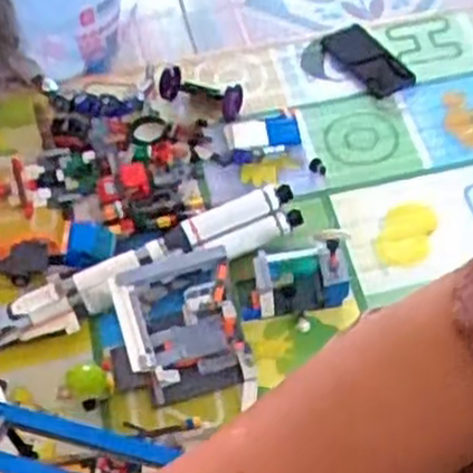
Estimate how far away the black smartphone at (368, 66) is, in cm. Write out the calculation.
Edge pixels: (333, 31), (399, 91)
Physical span across the line of sight: about 13.8 cm
Span in the image = sqrt((399 - 333)^2 + (91 - 31)^2) = 89 px
Focal length: about 810 px
Distance from the camera = focal length * physical span / span in the image = 810 * 13.8 / 89 = 125.6 cm
